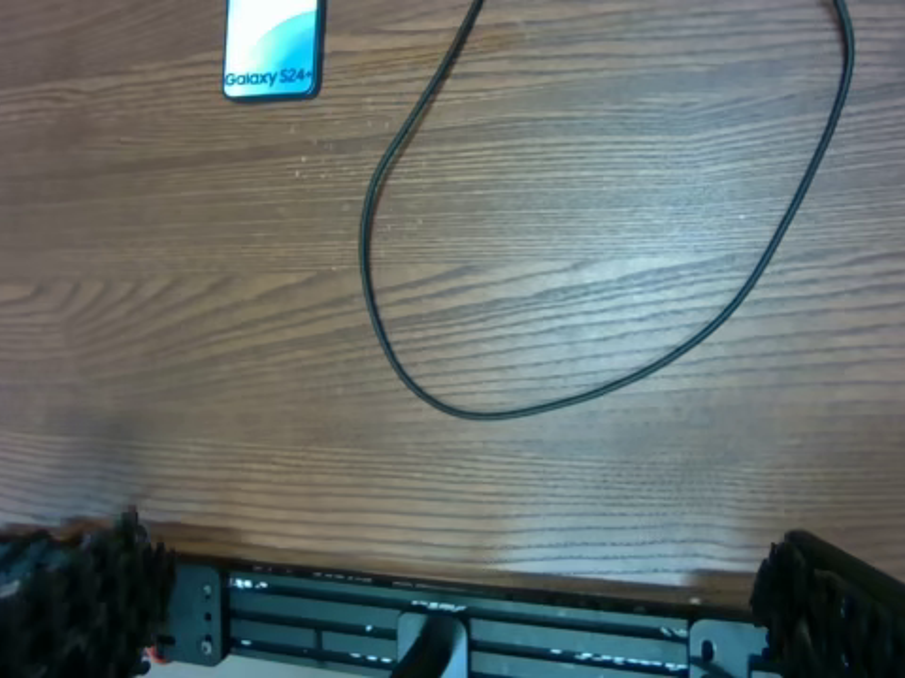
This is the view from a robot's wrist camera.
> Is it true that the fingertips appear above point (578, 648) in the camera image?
yes
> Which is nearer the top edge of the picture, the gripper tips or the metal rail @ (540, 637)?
the gripper tips
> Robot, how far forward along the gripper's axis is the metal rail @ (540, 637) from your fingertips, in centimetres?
18.2
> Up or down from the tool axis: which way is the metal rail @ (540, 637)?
down
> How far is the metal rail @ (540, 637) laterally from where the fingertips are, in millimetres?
right by 36
